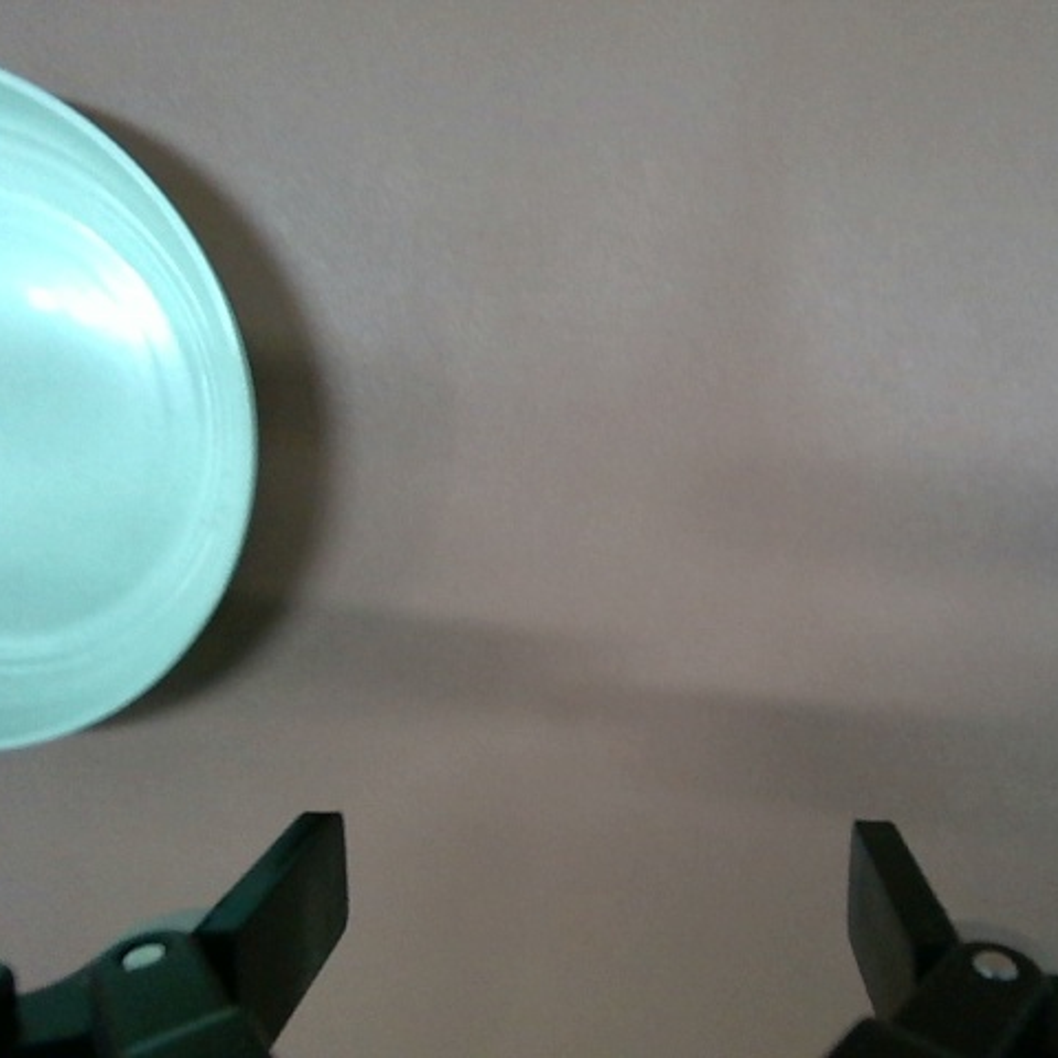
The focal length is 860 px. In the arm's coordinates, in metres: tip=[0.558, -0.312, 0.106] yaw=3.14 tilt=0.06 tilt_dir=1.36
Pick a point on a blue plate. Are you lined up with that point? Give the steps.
Blue plate: pixel (95, 373)
Going straight down, the gripper lands at: (625, 678)
Error right in the picture: about -0.159 m
Error up in the picture: about 0.101 m
Picture right, in the arm's axes = (cos(yaw), sin(yaw)) = (cos(3.14), sin(3.14)) = (-1.000, 0.002)
Picture up, in the arm's axes = (-sin(yaw), cos(yaw)) = (-0.002, -1.000)
Move = error right * picture right + error up * picture up = -0.159 * (-1.000, 0.002) + 0.101 * (-0.002, -1.000) = (0.159, -0.101) m
New position = tip + move = (0.558, -0.312) + (0.159, -0.101) = (0.717, -0.413) m
Distance to move = sqrt(0.159^2 + (-0.101)^2) = 0.188 m
Lined up (within 0.02 m)? 0.188 >= 0.02, so no
